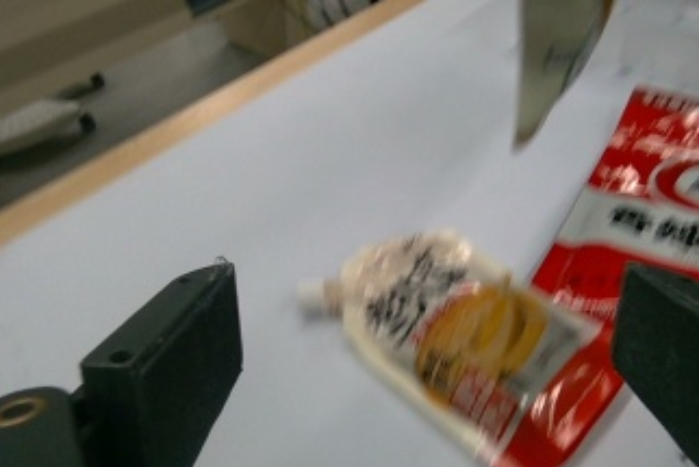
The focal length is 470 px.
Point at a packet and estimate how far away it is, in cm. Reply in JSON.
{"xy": [463, 337], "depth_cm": 23.8}
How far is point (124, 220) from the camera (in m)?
0.368
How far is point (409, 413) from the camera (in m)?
0.236
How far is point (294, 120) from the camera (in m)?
0.428
